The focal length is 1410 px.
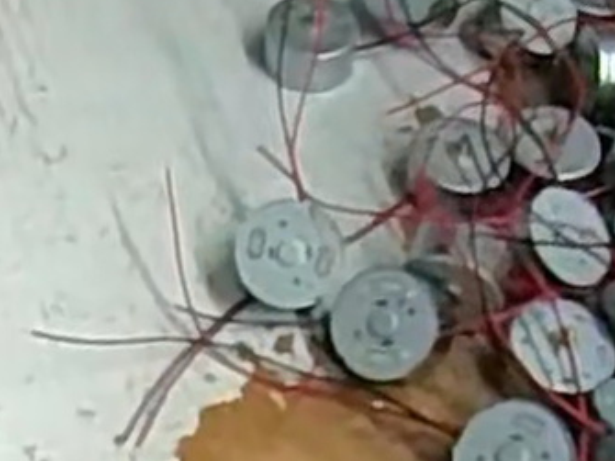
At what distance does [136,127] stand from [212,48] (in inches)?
1.35

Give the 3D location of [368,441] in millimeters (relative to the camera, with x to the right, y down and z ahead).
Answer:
(13, 45, 302)

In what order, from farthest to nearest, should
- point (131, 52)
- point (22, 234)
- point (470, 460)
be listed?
point (131, 52) > point (22, 234) > point (470, 460)

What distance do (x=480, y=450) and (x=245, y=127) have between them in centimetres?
10.9

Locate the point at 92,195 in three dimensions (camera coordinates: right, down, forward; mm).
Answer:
(-51, -8, 334)

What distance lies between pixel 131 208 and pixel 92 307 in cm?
3.0

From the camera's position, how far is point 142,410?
0.298 meters

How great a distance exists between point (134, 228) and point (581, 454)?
11.3 cm

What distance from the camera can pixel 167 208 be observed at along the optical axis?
0.331 metres

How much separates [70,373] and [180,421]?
2.6cm

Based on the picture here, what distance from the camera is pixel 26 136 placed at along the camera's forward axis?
0.341 metres

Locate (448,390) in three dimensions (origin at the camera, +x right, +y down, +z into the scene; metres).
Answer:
(0.031, 0.035, 0.312)

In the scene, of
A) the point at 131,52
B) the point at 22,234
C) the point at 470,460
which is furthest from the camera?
the point at 131,52

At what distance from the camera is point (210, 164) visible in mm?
346

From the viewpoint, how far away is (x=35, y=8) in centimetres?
37.3

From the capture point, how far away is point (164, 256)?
0.325 m

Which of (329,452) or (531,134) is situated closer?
(329,452)

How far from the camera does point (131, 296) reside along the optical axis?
31.6 centimetres

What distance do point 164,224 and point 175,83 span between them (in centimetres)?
4.7

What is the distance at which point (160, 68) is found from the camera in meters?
0.361

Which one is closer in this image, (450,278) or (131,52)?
(450,278)

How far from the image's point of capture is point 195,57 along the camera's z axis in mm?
365

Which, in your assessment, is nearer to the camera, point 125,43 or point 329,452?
point 329,452
